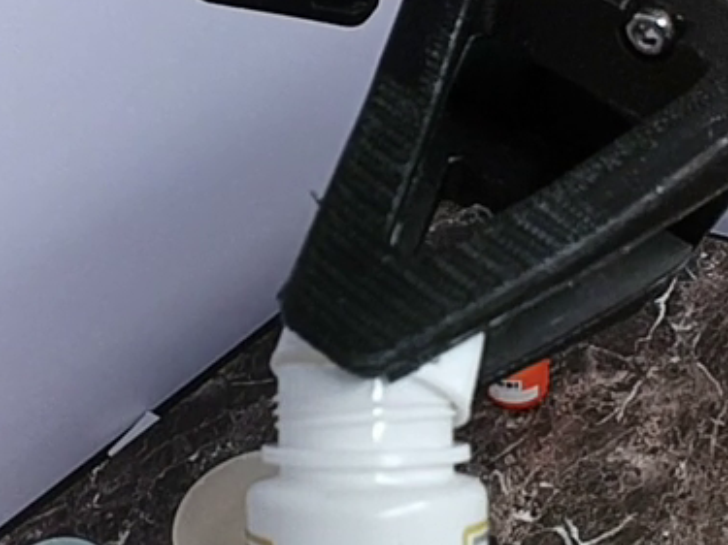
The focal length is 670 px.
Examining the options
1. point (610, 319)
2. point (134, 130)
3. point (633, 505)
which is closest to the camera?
point (610, 319)

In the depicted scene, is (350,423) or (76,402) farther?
(76,402)

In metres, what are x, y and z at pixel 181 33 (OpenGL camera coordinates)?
(-0.160, 0.207, -0.541)

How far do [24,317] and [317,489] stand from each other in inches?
19.72

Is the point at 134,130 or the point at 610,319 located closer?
the point at 610,319

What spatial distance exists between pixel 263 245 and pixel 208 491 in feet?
1.186

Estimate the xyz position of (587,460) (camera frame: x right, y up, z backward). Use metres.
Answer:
(0.165, -0.141, -0.465)

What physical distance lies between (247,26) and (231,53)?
31 millimetres

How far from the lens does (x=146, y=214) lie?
1.854 feet

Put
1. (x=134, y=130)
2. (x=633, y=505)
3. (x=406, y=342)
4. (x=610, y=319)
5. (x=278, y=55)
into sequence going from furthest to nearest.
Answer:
(x=278, y=55) > (x=134, y=130) > (x=633, y=505) > (x=610, y=319) > (x=406, y=342)

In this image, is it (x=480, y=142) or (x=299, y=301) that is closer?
(x=299, y=301)

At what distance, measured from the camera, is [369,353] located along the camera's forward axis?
0.254 feet

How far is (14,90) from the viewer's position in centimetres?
44.6

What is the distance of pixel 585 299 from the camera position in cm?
11.9

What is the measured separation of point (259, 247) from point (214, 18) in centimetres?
23.3

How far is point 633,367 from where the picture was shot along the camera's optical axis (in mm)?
528

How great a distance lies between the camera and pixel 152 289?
589 millimetres

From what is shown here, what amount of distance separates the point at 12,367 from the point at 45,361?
3.1 cm

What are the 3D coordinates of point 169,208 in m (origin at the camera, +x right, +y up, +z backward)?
(-0.175, 0.057, -0.582)

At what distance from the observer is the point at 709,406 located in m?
0.472

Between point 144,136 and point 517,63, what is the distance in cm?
48.0

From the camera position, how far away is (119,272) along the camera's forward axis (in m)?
0.558

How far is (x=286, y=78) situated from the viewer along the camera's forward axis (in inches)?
25.26
